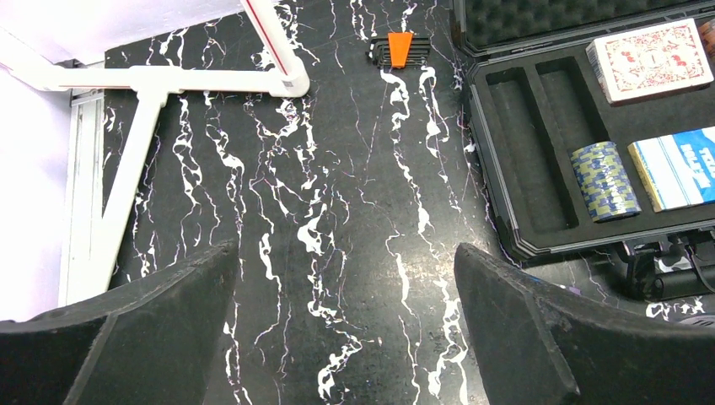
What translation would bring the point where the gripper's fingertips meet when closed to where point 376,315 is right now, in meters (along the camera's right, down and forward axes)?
(0.029, 0.095, 0.224)

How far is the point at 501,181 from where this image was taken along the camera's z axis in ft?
1.12

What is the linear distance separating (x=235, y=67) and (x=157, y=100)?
11.0 centimetres

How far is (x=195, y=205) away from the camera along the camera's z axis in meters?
0.44

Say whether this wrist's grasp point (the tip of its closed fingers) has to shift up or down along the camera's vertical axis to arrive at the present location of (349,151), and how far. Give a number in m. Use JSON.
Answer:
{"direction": "up", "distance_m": 0.082}

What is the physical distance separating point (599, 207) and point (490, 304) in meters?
0.27

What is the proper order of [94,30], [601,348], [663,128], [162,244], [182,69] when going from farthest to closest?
[94,30] > [182,69] > [162,244] > [663,128] > [601,348]

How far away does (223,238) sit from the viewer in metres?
0.42

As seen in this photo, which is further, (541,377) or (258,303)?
(258,303)

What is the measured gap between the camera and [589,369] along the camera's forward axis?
66 mm

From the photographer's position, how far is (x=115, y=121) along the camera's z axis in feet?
1.61

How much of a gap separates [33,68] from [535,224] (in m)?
0.66

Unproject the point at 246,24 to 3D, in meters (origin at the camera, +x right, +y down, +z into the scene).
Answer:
(-0.147, -0.255, 0.510)

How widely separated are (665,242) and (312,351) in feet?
1.10

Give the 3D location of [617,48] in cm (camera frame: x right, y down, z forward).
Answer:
(25.8, -15.3, 34.9)

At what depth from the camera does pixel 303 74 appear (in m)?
0.42

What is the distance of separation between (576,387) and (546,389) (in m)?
0.01

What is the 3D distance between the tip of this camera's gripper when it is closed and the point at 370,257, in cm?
24.6

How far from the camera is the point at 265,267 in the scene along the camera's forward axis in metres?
0.41

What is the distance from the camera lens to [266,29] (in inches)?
13.62

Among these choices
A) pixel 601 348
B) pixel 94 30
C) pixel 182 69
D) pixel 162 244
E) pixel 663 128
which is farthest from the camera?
pixel 94 30

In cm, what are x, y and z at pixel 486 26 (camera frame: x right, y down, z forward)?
(14.4, -19.1, 38.5)

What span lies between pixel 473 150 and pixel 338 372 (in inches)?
10.93

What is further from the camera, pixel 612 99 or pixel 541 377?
pixel 612 99

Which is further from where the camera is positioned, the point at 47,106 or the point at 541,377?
the point at 47,106

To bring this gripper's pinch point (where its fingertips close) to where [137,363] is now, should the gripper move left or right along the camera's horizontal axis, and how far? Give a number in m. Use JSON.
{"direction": "left", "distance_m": 0.045}

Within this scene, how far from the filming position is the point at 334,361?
36.7 centimetres
